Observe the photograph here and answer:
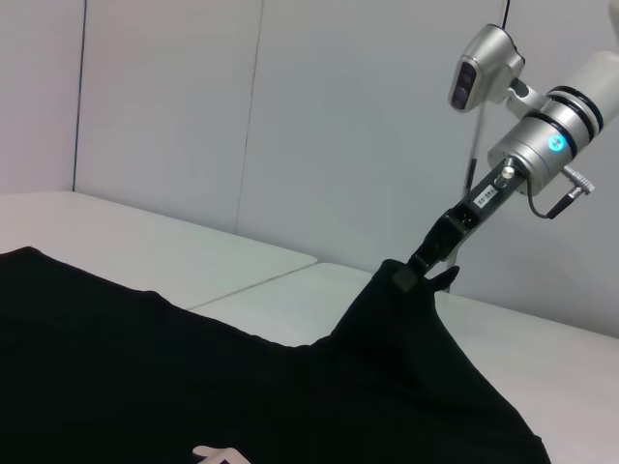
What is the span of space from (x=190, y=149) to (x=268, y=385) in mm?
611

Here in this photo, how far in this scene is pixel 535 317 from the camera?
783 mm

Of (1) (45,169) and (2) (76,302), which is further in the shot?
(1) (45,169)

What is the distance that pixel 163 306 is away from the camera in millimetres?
609

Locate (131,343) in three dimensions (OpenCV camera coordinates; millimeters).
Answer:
(-150, 95, 519)

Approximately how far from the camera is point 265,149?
0.94 metres

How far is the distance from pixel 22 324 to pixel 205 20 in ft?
2.00

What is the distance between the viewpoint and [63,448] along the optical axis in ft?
1.20

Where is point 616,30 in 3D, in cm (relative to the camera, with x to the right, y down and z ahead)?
(37.3, -24.5, 70.6)

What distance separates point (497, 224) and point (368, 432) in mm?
455

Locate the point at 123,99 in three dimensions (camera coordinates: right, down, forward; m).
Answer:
(-0.317, -0.242, 1.051)

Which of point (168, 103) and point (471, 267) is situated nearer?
point (471, 267)

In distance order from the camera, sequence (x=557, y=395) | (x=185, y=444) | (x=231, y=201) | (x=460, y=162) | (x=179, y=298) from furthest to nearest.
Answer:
(x=231, y=201)
(x=460, y=162)
(x=179, y=298)
(x=557, y=395)
(x=185, y=444)

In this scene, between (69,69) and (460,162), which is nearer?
(460,162)

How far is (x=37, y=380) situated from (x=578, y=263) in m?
0.64

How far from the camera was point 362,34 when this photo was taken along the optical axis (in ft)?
2.77

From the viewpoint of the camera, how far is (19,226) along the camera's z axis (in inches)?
32.93

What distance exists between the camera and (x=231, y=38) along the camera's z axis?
0.94 m

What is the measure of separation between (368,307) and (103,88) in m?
0.75

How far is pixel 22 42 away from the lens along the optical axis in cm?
98.6

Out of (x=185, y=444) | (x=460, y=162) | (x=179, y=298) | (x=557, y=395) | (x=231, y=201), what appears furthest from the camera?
(x=231, y=201)

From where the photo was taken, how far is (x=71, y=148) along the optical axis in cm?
111.2

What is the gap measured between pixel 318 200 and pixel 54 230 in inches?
15.19
